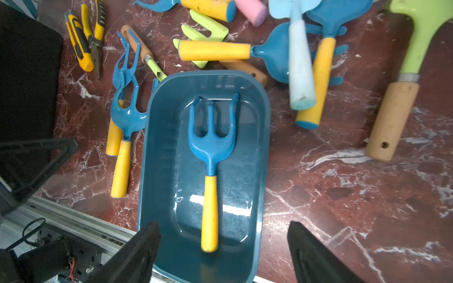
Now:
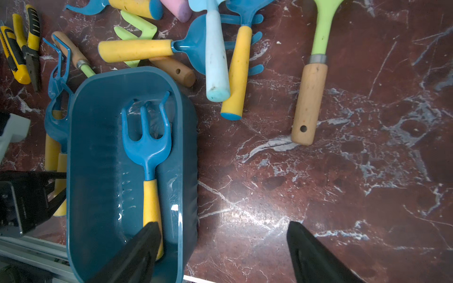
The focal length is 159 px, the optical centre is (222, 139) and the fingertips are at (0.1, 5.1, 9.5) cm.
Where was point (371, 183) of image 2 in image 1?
[448, 206]
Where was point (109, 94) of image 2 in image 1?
[182, 90]
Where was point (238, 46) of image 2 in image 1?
[321, 57]
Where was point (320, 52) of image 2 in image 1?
[413, 71]
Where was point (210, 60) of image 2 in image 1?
[298, 69]
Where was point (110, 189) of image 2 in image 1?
[168, 179]
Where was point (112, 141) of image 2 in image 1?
[173, 135]
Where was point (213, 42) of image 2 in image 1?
[302, 52]
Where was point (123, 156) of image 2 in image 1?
[183, 149]
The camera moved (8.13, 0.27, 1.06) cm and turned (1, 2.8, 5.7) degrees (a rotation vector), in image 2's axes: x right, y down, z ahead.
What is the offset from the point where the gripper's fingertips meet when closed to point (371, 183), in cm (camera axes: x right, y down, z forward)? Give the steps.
Match in image 1: (448, 206)
Lens distortion: small
Corrected for the turn = (448, 206) rotated by (-1, -2.8, -5.7) degrees = (432, 184)
Parallax in x = 432 − 371 = 61 px
Pixels from centre = 432 − 222 = 210 px
Depth = (focal length × move right − pixels from centre × move ahead) ÷ parallax = (159 × 8.13 − 210 × 1.06) ÷ 61 = (1292.67 − 222.6) ÷ 61 = 1070.07 ÷ 61 = 17.5 cm
Right of the camera ≈ 16.4 cm
Down from the camera ≈ 4.5 cm
From the fingertips = (right, down, depth) − fingertips = (16.4, 4.5, 17.5) − (0.1, 5.1, 9.5) = (16.3, -0.6, 8.0) cm
Between the fingers? no
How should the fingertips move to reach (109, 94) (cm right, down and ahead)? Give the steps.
Match in image 1: (182, 90)
Lens distortion: small
Corrected for the turn = (182, 90) rotated by (-1, -2.8, -5.7) degrees = (169, 97)
Parallax in x = 169 − 109 = 60 px
Pixels from centre = 169 − 222 = -53 px
Depth = (focal length × move right − pixels from centre × move ahead) ÷ parallax = (159 × 8.13 − (-53) × 1.06) ÷ 60 = (1292.67 − (-56.18)) ÷ 60 = 1348.85 ÷ 60 = 22.5 cm
Right of the camera ≈ -16.0 cm
Down from the camera ≈ -5.9 cm
From the fingertips = (right, down, depth) − fingertips = (-16.0, -5.9, 22.5) − (0.1, 5.1, 9.5) = (-16.1, -11.0, 13.0) cm
Between the fingers? no
